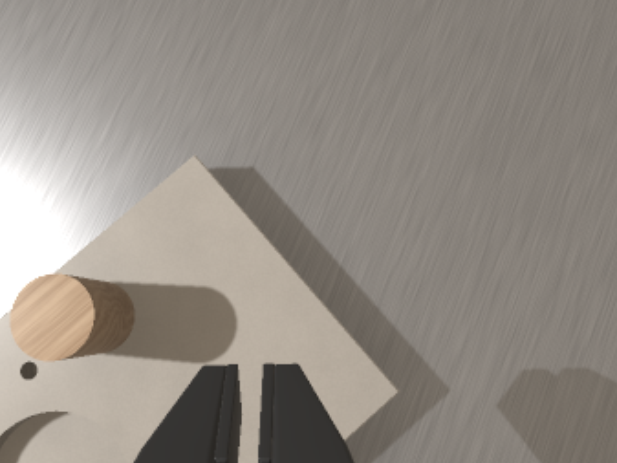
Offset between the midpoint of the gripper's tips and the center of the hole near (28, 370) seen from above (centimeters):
7.8 centimetres
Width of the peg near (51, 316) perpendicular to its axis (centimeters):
2.3 centimetres
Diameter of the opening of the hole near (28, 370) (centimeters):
0.6 centimetres
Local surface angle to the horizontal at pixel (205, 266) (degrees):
0°
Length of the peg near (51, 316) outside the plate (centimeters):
3.5 centimetres
